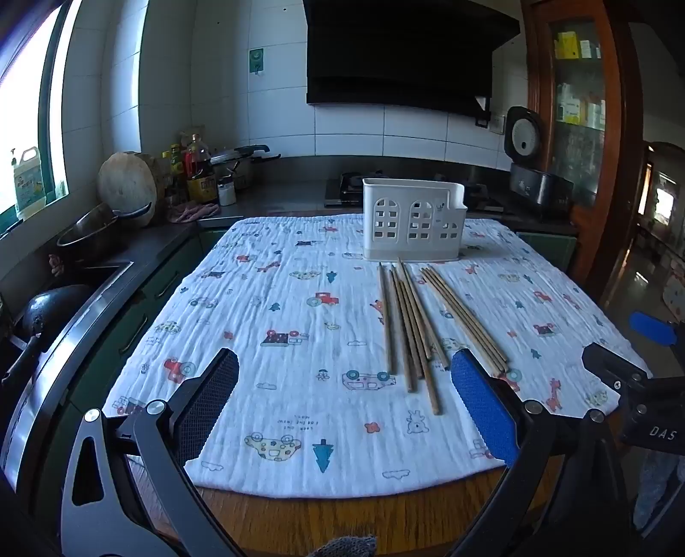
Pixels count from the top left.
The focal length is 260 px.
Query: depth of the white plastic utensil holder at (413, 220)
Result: 44.4 cm
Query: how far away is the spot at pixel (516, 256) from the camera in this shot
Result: 52.1 cm
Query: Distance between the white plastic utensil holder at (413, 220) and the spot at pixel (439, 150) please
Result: 98.2 cm
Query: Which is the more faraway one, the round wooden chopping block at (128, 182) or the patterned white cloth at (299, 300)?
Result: the round wooden chopping block
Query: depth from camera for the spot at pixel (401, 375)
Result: 26.6 cm
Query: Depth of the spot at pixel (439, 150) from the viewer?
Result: 117.7 cm
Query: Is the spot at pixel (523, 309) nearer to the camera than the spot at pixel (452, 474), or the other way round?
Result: the spot at pixel (452, 474)
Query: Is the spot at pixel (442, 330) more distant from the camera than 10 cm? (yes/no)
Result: yes
